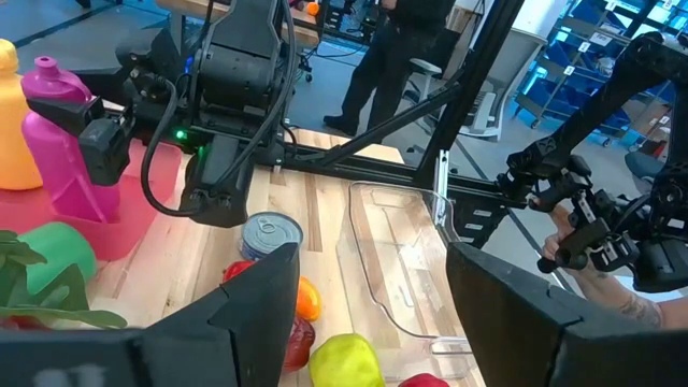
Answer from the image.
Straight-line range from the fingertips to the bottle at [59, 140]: 15.2 inches.
